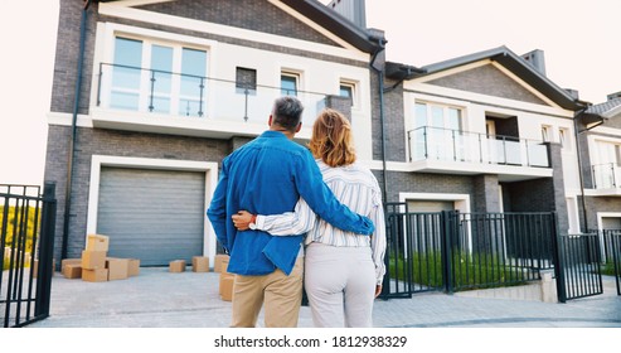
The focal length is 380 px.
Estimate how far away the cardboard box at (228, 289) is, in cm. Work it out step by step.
Edge pixels: (228, 273), (224, 301)
Actual size ≈ 32.0 cm
Size in pixels = √((228 - 224)² + (301 - 273)²) = 28 px
Depth = focal length · actual size / size in pixels = 380 · 32.0 / 28 = 434.3 cm
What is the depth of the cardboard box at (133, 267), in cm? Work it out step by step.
Edge pixels: (133, 258), (133, 276)
Actual size ≈ 31.6 cm
Size in pixels = 276 - 258 = 18 px
Depth = focal length · actual size / size in pixels = 380 · 31.6 / 18 = 667.1 cm
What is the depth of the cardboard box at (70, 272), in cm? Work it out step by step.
Edge pixels: (61, 271), (81, 271)
Actual size ≈ 32.4 cm
Size in pixels = 81 - 61 = 20 px
Depth = focal length · actual size / size in pixels = 380 · 32.4 / 20 = 615.6 cm
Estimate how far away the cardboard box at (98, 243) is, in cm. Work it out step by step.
Edge pixels: (86, 243), (109, 243)
Actual size ≈ 37.0 cm
Size in pixels = 109 - 86 = 23 px
Depth = focal length · actual size / size in pixels = 380 · 37.0 / 23 = 611.3 cm
